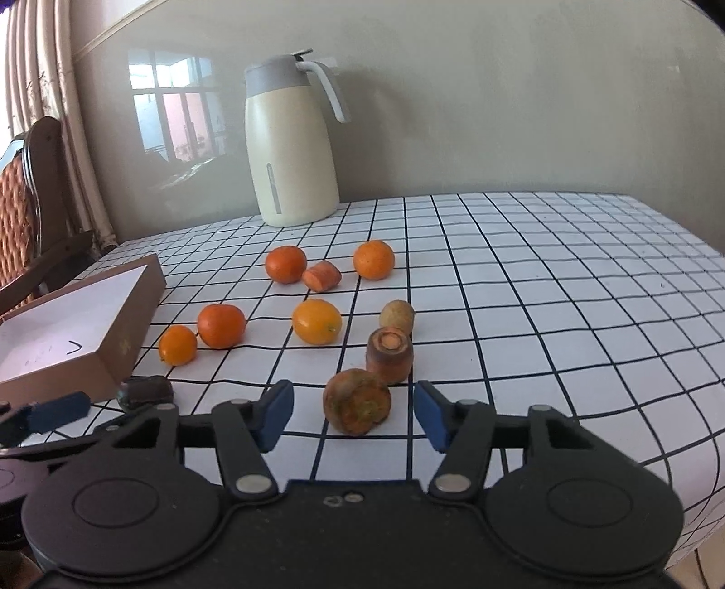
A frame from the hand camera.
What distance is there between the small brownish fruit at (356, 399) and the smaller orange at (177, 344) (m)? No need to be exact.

0.16 m

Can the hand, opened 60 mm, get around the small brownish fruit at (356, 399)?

Yes

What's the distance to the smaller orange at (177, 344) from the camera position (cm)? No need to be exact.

24 cm

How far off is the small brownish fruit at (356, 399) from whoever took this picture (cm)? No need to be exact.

17 cm

